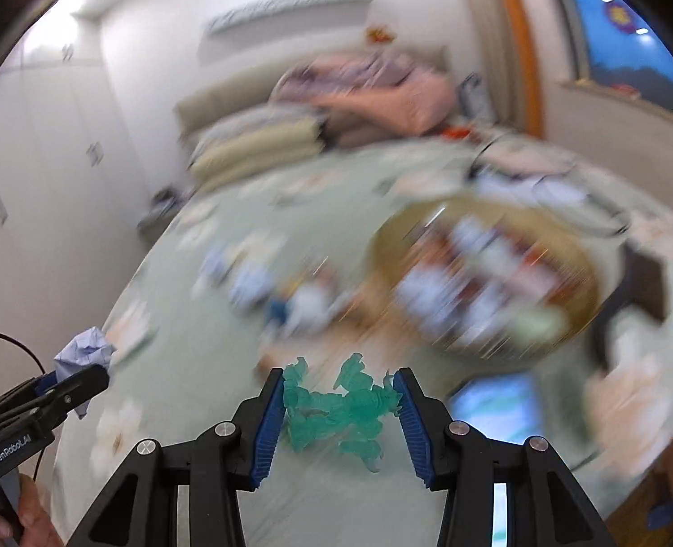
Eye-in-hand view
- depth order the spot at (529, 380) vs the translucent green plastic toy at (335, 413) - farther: spot at (529, 380)
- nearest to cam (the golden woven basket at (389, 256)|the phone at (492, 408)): phone
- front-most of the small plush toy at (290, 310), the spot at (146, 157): small plush toy at (290, 310)
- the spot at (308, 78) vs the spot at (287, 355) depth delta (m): 0.84
